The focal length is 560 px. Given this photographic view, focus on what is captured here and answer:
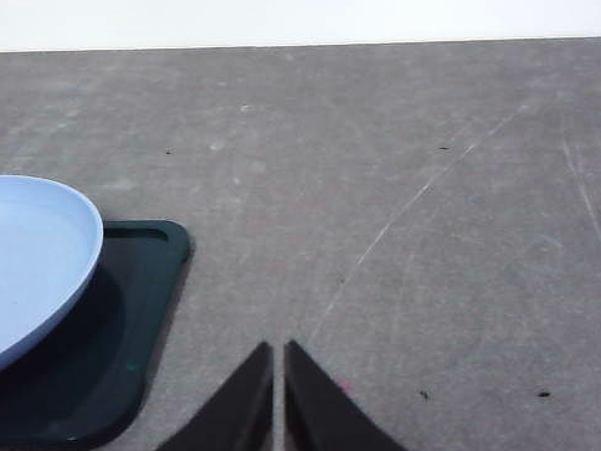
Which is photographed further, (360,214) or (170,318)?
(360,214)

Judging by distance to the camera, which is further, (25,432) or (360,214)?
(360,214)

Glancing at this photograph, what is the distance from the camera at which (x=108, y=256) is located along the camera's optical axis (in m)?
0.343

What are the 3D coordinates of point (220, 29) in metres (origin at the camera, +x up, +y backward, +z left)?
(0.243, -0.693, 0.099)

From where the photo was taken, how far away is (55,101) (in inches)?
22.20

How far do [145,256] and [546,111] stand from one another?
1.260ft

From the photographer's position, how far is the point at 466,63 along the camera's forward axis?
632 mm

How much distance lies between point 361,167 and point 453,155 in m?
0.076

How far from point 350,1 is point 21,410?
58.1 cm

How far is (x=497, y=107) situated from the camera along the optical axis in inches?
20.88

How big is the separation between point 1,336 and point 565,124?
45.9cm

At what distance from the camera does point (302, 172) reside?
17.16 inches

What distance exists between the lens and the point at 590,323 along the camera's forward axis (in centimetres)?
29.8

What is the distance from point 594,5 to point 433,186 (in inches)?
16.67

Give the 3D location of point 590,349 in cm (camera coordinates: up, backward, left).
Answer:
(-6.1, -28.3, -14.2)

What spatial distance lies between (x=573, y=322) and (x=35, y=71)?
2.002 ft

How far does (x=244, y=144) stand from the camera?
0.477 metres

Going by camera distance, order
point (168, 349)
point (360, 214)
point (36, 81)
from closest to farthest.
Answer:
point (168, 349) → point (360, 214) → point (36, 81)

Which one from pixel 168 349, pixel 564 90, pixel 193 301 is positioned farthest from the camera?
pixel 564 90

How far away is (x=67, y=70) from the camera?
64.5cm

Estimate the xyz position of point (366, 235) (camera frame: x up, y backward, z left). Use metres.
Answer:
(-0.006, -0.365, -0.043)

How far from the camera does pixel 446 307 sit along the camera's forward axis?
0.309 metres
